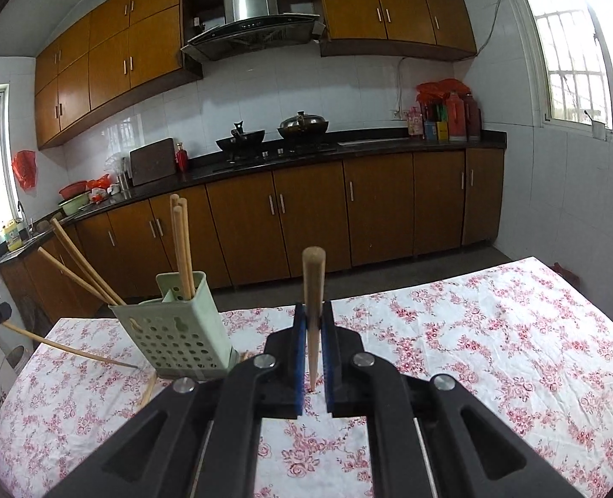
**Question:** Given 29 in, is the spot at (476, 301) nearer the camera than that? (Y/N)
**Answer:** Y

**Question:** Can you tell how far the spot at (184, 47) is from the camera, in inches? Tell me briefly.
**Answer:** 41.8 in or so.

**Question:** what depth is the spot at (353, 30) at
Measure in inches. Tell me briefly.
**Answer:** Estimated at 44.5 in.

